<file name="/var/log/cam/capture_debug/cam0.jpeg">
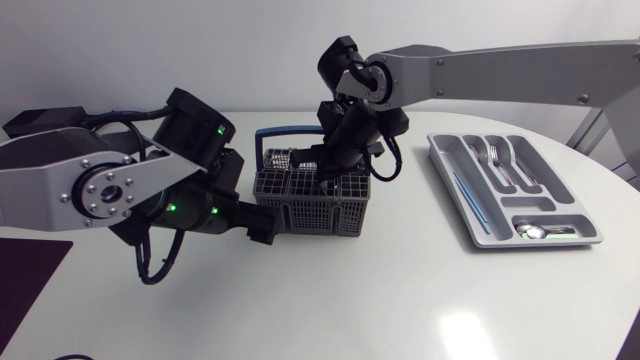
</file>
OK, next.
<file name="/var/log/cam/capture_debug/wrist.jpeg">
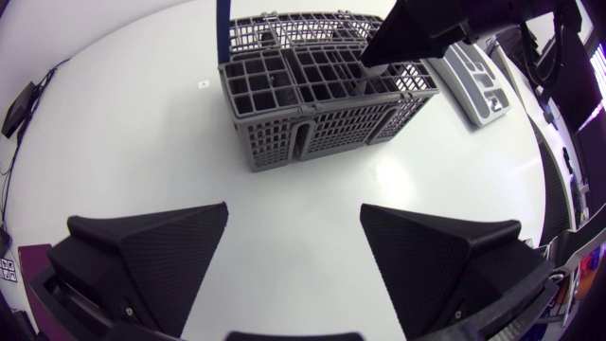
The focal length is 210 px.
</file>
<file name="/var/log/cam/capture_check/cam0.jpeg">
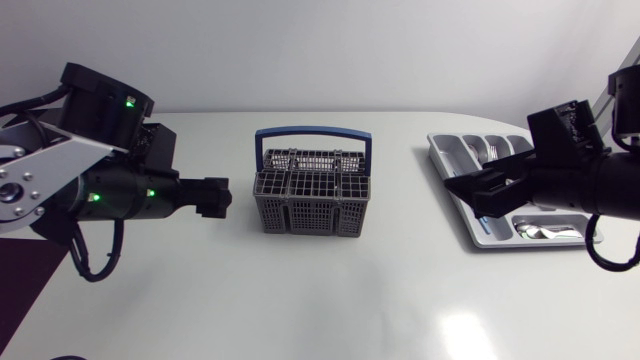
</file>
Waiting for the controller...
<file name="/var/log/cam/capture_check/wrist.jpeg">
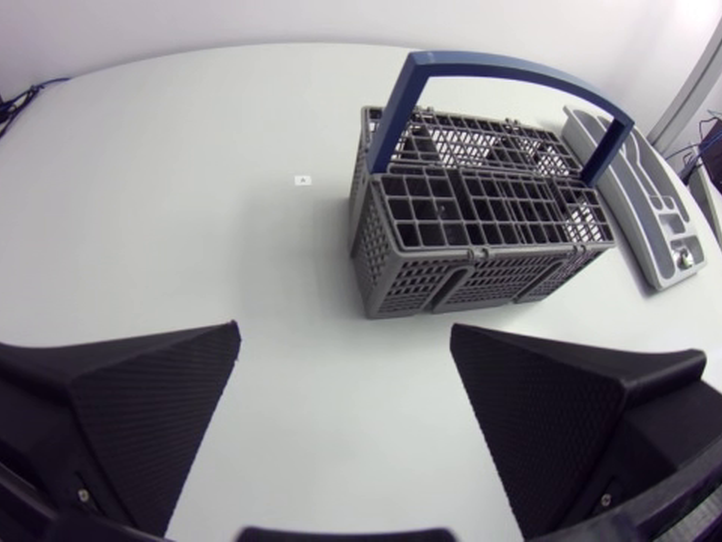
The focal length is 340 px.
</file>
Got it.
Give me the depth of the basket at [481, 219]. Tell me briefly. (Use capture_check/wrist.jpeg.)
About 9.4in from the camera.
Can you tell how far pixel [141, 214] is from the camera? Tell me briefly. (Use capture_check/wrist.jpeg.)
12.4in or so.
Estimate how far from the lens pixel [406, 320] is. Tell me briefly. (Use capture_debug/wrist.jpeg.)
2.2in from the camera.
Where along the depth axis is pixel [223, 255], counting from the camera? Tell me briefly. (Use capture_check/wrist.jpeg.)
Depth: 12.3in.
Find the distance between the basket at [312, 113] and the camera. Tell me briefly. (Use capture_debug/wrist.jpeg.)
6.3in, roughly.
